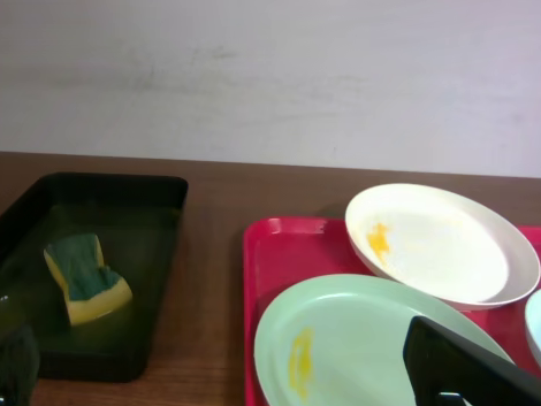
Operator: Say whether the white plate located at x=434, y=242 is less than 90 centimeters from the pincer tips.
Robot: Yes
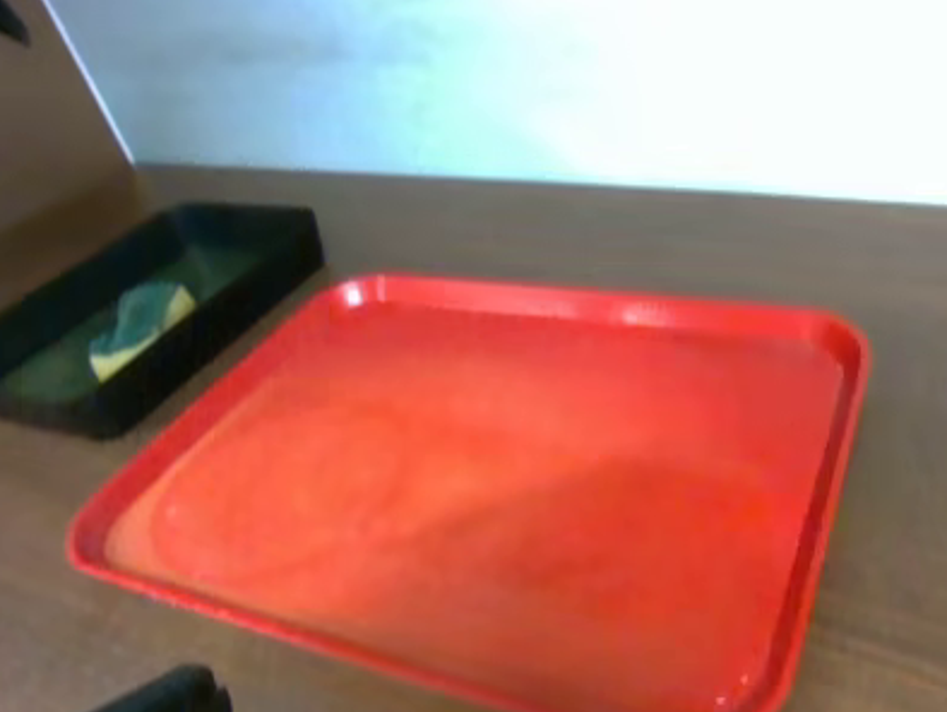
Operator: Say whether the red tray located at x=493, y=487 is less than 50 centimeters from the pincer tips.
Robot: Yes
